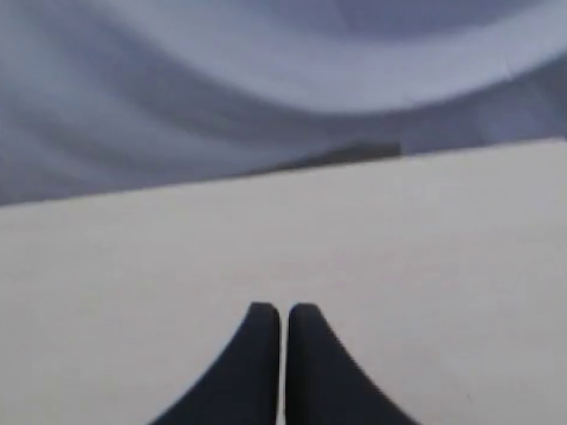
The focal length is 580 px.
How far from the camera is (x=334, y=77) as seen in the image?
1.227 metres

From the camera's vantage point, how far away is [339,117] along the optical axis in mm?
1276

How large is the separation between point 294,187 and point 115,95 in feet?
2.125

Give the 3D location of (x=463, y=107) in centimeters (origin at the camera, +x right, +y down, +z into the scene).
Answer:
(39.9, -23.4, 130.6)

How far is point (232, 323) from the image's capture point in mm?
524

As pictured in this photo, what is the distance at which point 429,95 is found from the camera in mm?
1280

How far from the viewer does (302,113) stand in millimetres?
1257

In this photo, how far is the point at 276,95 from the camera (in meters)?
1.227

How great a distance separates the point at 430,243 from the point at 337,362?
1.709 ft

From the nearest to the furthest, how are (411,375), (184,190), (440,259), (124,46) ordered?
(411,375) < (440,259) < (184,190) < (124,46)

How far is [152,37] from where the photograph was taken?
3.660ft

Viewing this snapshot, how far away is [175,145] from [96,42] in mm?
264

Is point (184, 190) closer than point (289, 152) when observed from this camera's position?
Yes

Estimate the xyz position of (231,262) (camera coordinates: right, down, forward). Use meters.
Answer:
(-0.052, 0.050, 0.583)

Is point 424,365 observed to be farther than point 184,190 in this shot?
No

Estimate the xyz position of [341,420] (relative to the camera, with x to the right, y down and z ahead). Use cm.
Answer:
(0.7, 2.6, 7.5)

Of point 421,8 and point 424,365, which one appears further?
point 421,8

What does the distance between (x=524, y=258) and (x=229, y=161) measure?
0.812 m

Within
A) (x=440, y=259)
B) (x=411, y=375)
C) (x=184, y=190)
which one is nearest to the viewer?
(x=411, y=375)

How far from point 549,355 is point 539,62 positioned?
37.63 inches

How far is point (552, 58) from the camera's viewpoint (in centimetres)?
126.7

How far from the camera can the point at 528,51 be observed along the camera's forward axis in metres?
1.252

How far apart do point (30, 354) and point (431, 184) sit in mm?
448
